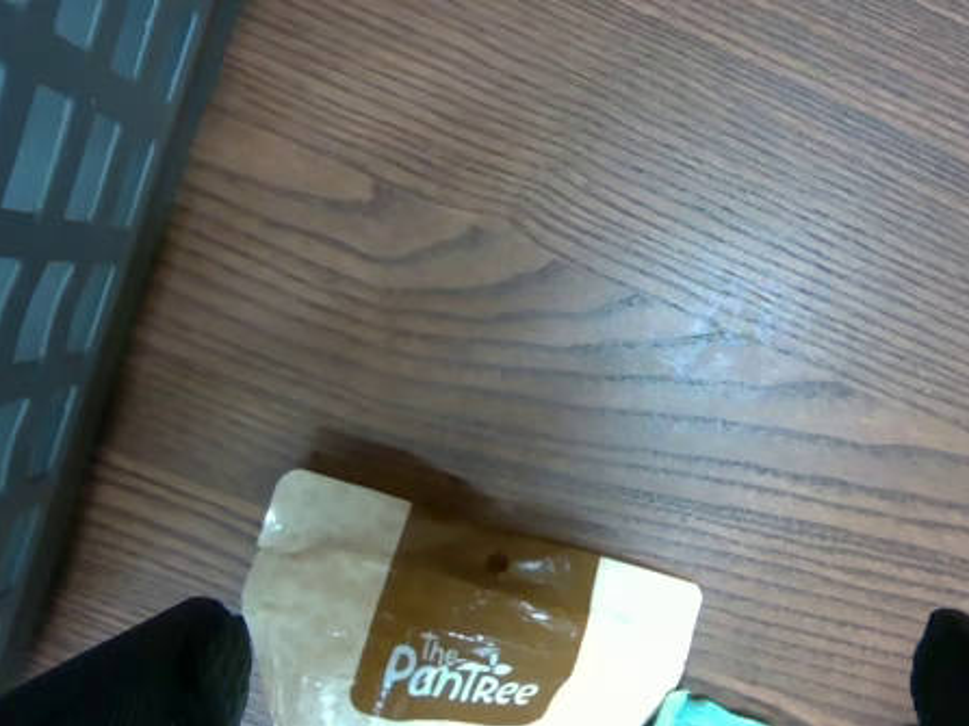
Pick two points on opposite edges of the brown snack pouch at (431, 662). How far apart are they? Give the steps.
Actual size ≈ 14.3 cm
Edge pixels: (243, 608), (643, 723)
Apparent size = √((643 − 243)² + (723 − 608)²) = 416 px
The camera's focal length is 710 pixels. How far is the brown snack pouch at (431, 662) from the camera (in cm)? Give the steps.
Distance from the camera = focal length × actual size ÷ apparent size = 710 × 14.3 ÷ 416 = 24.4 cm
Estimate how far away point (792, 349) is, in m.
0.26
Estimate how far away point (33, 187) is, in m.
0.15
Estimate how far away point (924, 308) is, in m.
0.26
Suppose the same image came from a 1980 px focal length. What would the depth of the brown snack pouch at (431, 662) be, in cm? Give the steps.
Distance from the camera = focal length × actual size ÷ apparent size = 1980 × 14.3 ÷ 416 = 68.1 cm
